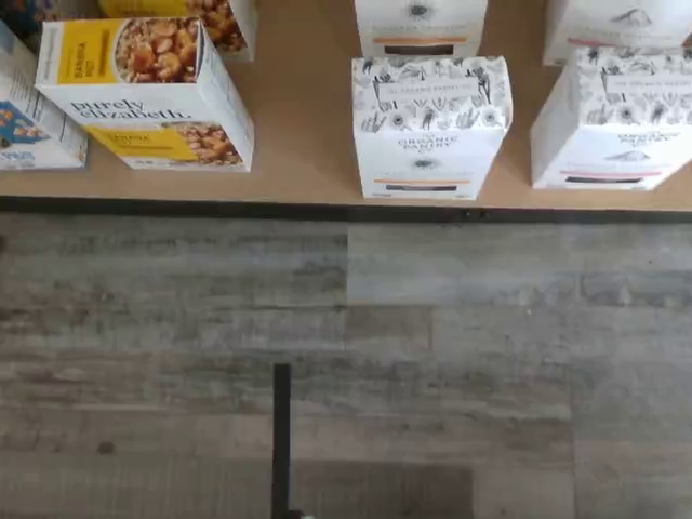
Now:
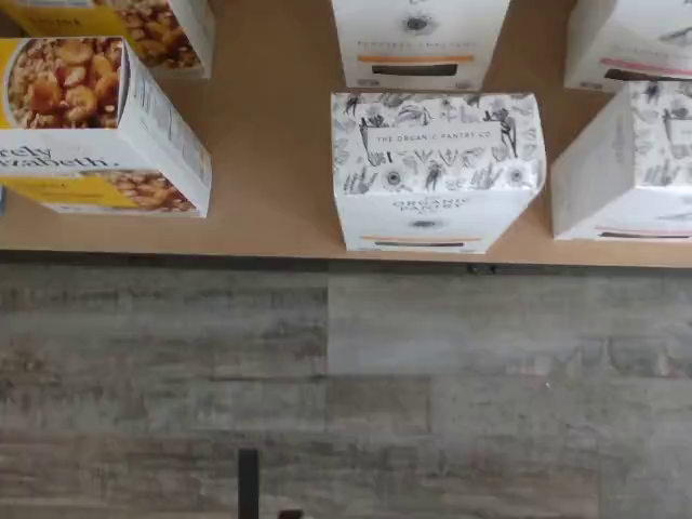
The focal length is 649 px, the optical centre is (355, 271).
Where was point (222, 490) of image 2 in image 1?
[260, 396]
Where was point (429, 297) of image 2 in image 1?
[432, 242]
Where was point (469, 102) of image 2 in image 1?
[455, 63]
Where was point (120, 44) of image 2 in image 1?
[197, 22]
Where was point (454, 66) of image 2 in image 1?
[451, 46]
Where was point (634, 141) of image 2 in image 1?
[579, 91]
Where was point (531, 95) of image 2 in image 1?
[501, 57]
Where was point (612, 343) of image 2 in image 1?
[583, 278]
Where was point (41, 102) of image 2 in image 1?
[140, 64]
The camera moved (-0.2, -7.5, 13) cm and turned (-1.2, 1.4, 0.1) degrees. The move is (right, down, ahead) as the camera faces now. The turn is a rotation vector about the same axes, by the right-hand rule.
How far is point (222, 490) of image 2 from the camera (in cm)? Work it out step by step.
Same point in image 1: (260, 396)
Lens distortion: small
Without the rotation = (260, 396) rotated by (1.2, -1.4, -0.1) degrees = (244, 383)
Parallax in y = 383 − 490 = -107 px
Pixels from centre = 383 − 271 = 112 px
Depth = (focal length × move down − pixels from centre × move ahead) / parallax = (649 × (-7.5) − 112 × 13) / (-107) = (-4867.5 − 1456) / (-107) = -6323.5 / (-107) = 59.1 cm
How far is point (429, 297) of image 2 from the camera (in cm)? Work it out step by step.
Same point in image 1: (432, 242)
Lens distortion: small
Without the rotation = (432, 242) rotated by (1.2, -1.4, -0.1) degrees = (416, 228)
Parallax in y = 228 − 297 = -69 px
Pixels from centre = 228 − 271 = -43 px
Depth = (focal length × move down − pixels from centre × move ahead) / parallax = (649 × (-7.5) − (-43) × 13) / (-69) = (-4867.5 − (-559)) / (-69) = -4308.5 / (-69) = 62.4 cm
